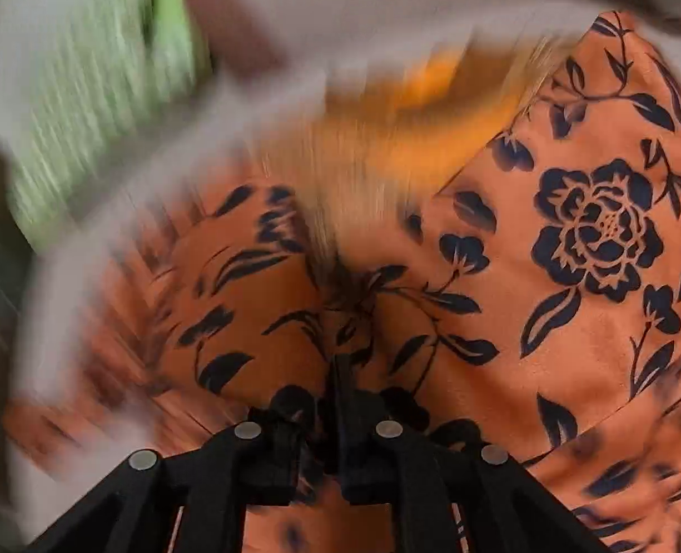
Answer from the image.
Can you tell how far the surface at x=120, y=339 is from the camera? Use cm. 25
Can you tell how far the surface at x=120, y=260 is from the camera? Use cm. 30
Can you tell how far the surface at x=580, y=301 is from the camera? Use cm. 12
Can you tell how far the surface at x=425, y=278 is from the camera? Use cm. 15
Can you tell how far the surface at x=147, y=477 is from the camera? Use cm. 6
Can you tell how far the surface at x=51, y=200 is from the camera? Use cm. 40
